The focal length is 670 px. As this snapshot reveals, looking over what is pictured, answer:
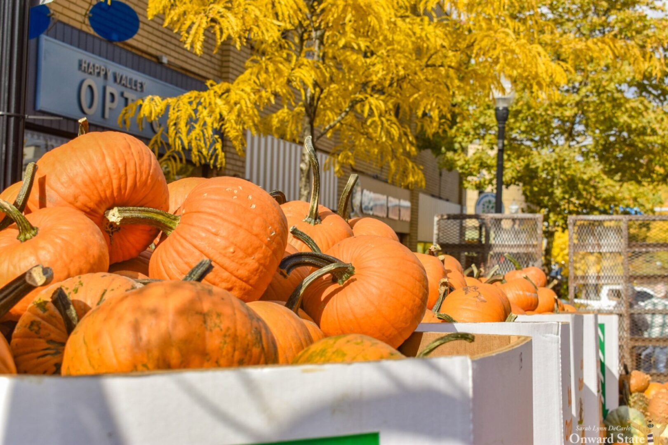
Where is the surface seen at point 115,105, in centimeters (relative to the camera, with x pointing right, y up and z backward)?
(-254, 136, -784)

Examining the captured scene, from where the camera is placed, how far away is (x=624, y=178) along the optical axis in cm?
1537

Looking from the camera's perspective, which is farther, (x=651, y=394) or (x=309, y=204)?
(x=651, y=394)

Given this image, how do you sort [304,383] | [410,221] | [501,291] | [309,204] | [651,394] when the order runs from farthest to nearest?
[410,221] > [651,394] > [501,291] > [309,204] > [304,383]

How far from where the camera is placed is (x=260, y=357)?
129 centimetres

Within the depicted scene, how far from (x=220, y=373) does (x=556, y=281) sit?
6511mm

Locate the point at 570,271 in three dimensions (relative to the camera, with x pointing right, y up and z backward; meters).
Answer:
(2.95, -0.61, -8.41)

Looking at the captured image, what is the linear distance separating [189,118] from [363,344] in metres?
6.74

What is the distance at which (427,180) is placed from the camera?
2286cm

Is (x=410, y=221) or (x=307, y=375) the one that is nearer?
(x=307, y=375)

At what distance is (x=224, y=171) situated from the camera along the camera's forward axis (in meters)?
10.0

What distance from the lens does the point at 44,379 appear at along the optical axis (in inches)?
35.3

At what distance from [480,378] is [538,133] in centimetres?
1496

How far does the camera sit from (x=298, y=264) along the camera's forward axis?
7.25 feet

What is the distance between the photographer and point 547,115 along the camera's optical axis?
14812 millimetres

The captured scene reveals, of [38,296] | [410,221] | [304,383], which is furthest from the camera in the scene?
[410,221]

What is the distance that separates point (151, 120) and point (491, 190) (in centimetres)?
1240

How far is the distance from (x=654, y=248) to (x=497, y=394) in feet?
25.8

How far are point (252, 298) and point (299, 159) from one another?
10.6 m

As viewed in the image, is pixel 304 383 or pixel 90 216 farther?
pixel 90 216

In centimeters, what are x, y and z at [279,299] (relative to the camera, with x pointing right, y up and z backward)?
(-18, -25, -223)

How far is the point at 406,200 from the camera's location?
1989cm

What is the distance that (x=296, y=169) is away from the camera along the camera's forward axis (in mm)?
12414
